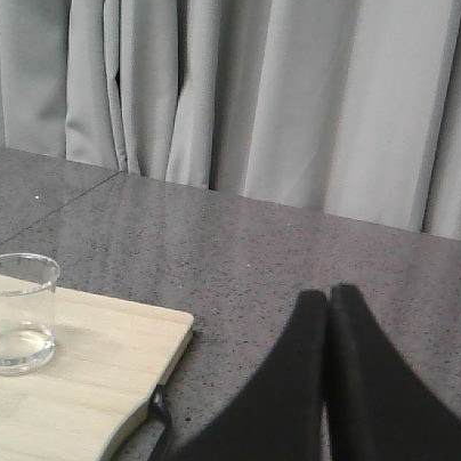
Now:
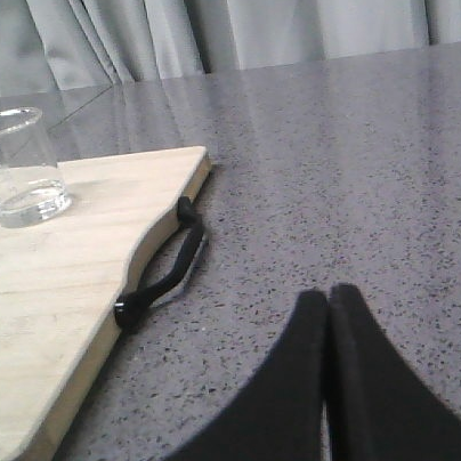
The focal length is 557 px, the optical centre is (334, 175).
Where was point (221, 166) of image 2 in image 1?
[202, 335]
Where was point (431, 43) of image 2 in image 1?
[423, 231]
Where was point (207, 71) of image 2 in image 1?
[212, 186]
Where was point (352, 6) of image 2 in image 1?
[362, 174]
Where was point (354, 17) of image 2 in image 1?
[361, 184]
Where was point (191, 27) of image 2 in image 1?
[211, 145]
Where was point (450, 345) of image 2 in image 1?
out of view
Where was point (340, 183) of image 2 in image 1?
hidden
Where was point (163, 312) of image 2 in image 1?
out of view
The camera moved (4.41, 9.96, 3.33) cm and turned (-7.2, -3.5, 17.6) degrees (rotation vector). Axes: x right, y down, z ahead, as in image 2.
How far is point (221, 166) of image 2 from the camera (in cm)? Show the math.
Match in image 1: (202, 335)
Lens distortion: small
Without the rotation = (202, 335) rotated by (7.2, 3.5, -17.6) degrees = (282, 287)
Parallax in y = 287 - 166 = 121 px
Pixels from centre = 287 - 175 = 112 px
Depth = (focal length * move down - pixels from centre * move ahead) / parallax = (557 * 9.96 - 112 * 3.33) / 121 = (5547.72 - 372.96) / 121 = 5174.76 / 121 = 42.8 cm
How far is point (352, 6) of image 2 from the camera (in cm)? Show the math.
Match in image 1: (362, 174)
Lens distortion: small
Without the rotation = (362, 174) rotated by (7.2, 3.5, -17.6) degrees = (384, 91)
Parallax in y = 91 - 6 = 85 px
Pixels from centre = 91 - 175 = -84 px
Depth = (focal length * move down - pixels from centre * move ahead) / parallax = (557 * 9.96 - (-84) * 3.33) / 85 = (5547.72 - (-279.72)) / 85 = 5827.44 / 85 = 68.6 cm
